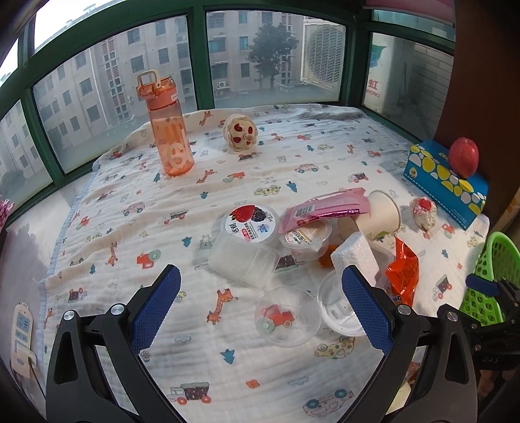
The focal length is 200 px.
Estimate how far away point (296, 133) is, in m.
0.550
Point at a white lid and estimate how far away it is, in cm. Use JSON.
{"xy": [252, 222], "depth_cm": 29.8}
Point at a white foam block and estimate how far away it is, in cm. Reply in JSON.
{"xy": [354, 252], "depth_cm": 19.2}
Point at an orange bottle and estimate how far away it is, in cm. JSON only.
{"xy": [165, 112], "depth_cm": 32.0}
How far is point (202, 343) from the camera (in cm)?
19.0
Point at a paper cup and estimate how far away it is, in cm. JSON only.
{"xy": [383, 219], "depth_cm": 25.1}
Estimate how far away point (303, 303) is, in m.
0.225
